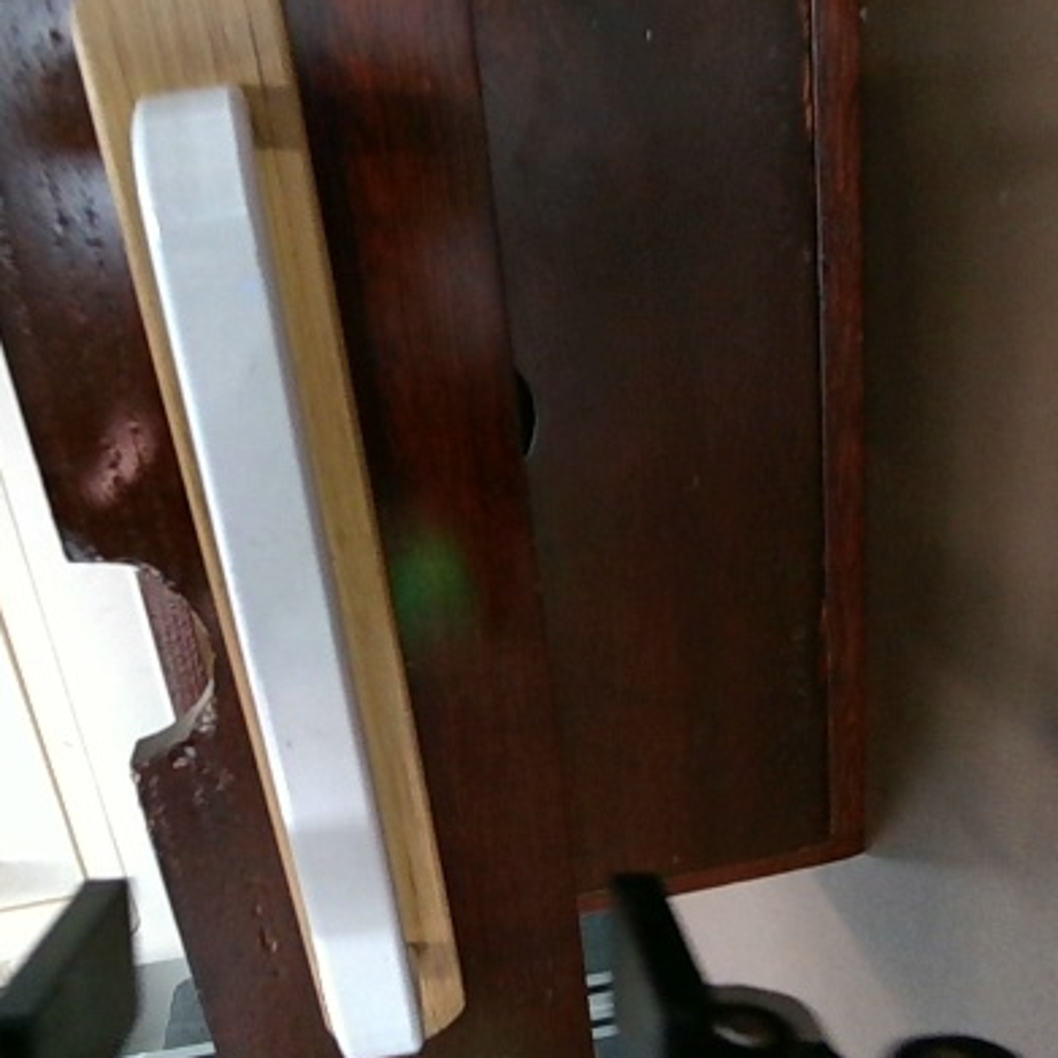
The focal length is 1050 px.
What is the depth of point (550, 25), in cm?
25.5
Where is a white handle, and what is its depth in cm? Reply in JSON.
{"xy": [193, 144], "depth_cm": 12.8}
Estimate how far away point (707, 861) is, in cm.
34.8
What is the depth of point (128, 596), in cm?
29.9
